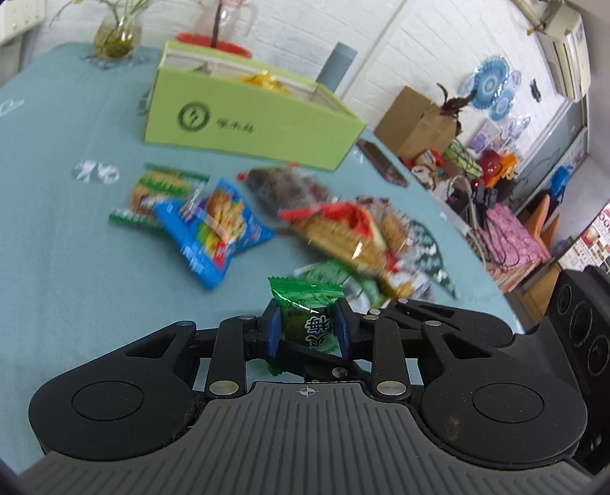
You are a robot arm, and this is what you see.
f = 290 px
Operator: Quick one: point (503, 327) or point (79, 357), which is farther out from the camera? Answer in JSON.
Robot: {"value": "point (503, 327)"}
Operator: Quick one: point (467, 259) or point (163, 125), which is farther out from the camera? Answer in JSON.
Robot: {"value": "point (467, 259)"}
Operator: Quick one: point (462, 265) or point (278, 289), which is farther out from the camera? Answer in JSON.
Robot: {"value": "point (462, 265)"}
